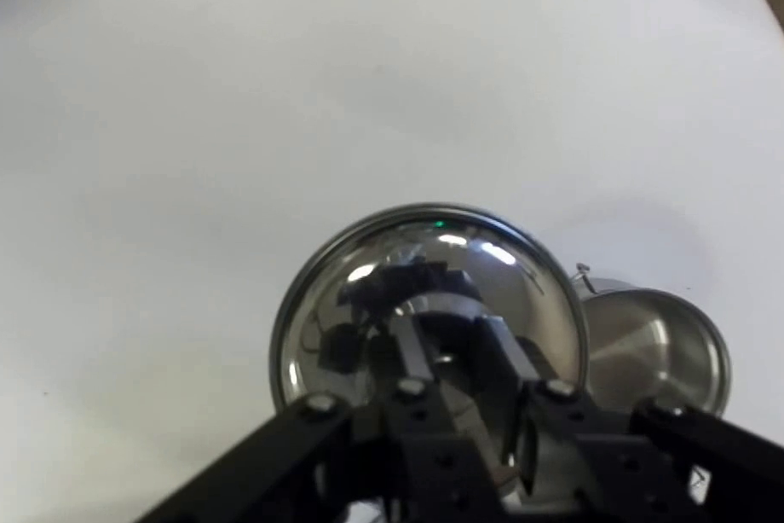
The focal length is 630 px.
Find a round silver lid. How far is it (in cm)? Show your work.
Location: (430, 257)
Opposite edges: (279, 313), (573, 289)
Size in pixels = √((573 - 279)² + (313 - 289)²) = 295 px
Physical size ≈ 9.1 cm
Distance from the camera = focal length × physical size / size in pixels = 630 × 9.1 / 295 = 19.4 cm
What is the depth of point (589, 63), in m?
0.272
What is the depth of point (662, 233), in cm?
29.7
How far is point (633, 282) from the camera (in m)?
0.304
